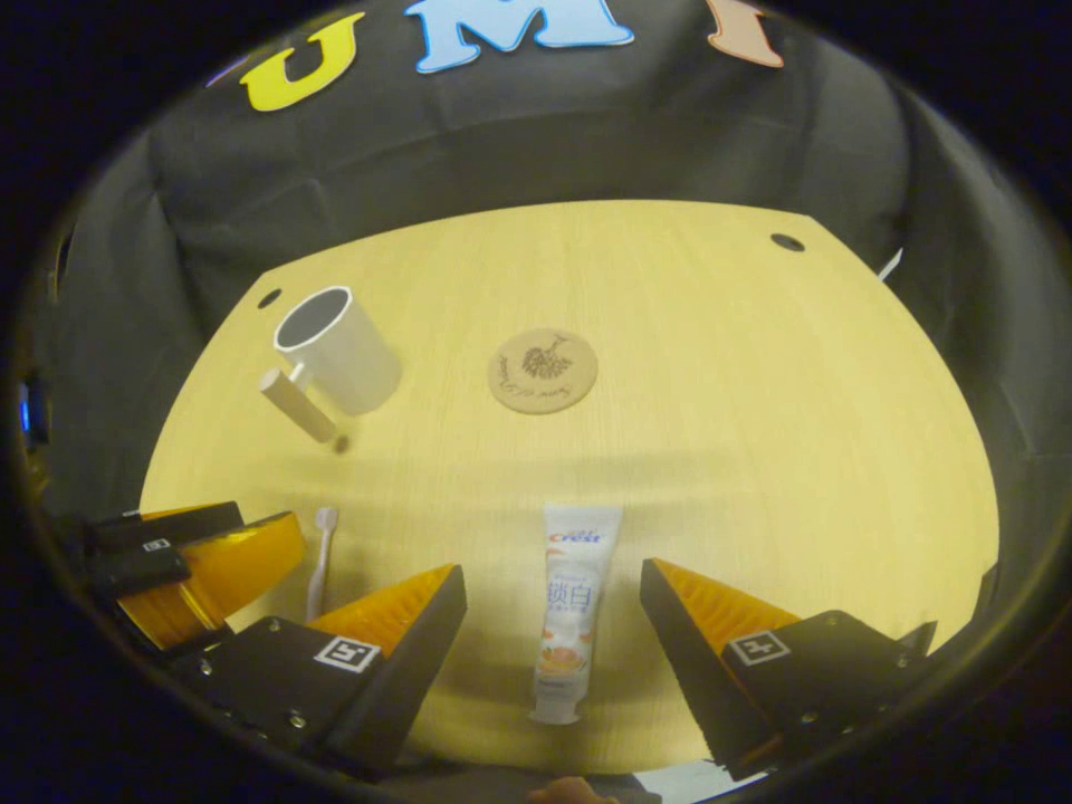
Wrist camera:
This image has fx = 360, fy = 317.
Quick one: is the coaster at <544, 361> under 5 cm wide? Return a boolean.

false

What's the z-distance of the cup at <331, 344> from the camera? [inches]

9 in

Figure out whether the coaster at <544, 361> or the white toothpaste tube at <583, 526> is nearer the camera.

the white toothpaste tube

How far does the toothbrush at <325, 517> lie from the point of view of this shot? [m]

0.23 m

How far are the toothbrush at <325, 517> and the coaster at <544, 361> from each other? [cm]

24 cm

